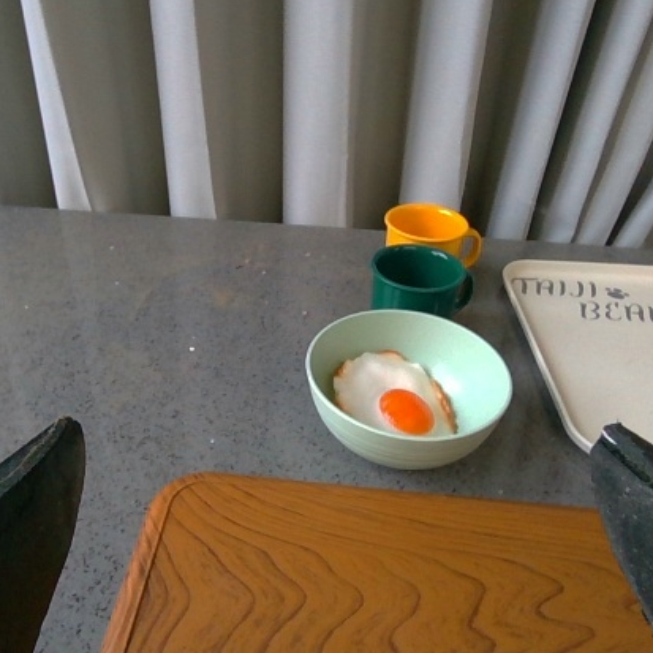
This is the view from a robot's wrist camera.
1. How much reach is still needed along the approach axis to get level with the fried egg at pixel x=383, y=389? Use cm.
Looks like 26.0 centimeters.
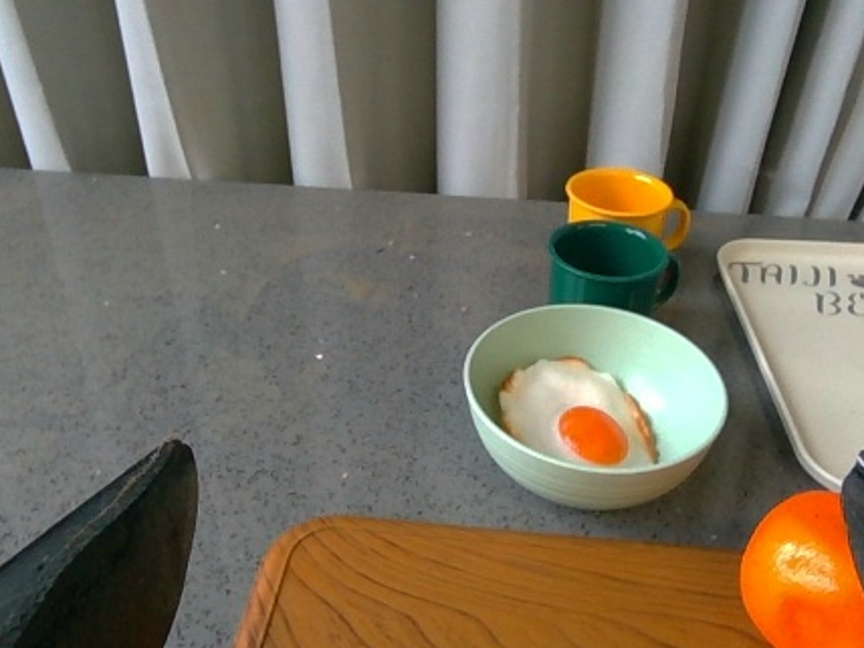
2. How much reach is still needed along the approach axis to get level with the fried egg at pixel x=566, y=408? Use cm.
Looks like 25.7 centimeters.
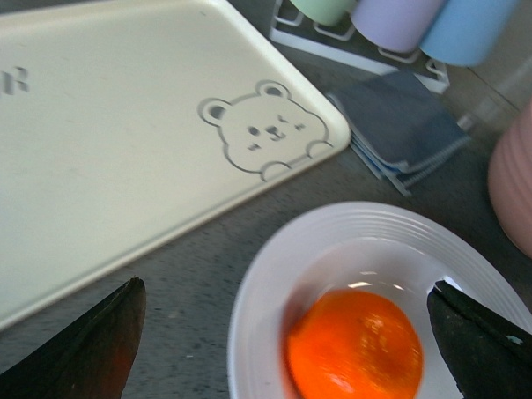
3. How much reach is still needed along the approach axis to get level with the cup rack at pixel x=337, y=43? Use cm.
Looks like 38.5 centimeters.
